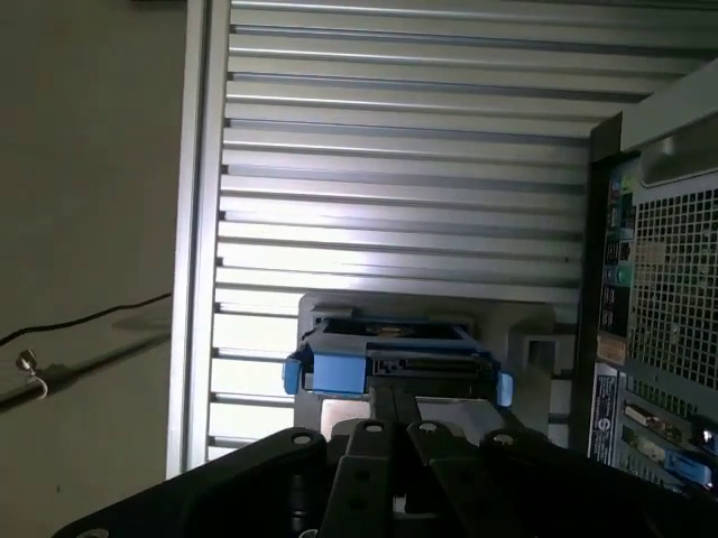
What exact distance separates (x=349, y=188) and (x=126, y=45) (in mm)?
1163

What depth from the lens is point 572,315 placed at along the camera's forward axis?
0.378 meters

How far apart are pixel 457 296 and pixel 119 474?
1.271 meters

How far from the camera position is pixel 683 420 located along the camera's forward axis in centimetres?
26.3

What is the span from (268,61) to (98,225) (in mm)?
1048

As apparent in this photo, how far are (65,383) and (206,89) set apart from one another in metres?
0.369

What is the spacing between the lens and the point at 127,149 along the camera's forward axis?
3.923ft

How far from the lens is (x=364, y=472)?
3.65 inches

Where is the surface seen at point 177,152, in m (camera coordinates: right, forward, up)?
(-0.494, 1.194, 0.329)

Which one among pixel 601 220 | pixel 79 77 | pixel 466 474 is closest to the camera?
pixel 466 474

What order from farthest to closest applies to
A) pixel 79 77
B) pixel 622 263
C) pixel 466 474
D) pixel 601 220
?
pixel 79 77
pixel 601 220
pixel 622 263
pixel 466 474

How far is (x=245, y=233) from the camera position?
15.04 inches

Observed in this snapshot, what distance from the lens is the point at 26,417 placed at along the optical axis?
4.067ft

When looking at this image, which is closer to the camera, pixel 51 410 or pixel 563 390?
pixel 563 390

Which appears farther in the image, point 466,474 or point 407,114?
point 407,114

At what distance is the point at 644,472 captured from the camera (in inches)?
12.59

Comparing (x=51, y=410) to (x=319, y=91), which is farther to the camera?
(x=51, y=410)

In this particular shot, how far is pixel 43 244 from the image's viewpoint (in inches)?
47.87

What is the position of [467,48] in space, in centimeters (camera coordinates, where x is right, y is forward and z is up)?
(9.0, 37.1, 19.0)

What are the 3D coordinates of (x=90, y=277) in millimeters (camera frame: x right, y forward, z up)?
(-743, 1212, -8)

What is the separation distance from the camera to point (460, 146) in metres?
0.374

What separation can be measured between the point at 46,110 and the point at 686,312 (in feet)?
4.884

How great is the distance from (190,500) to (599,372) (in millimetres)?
361
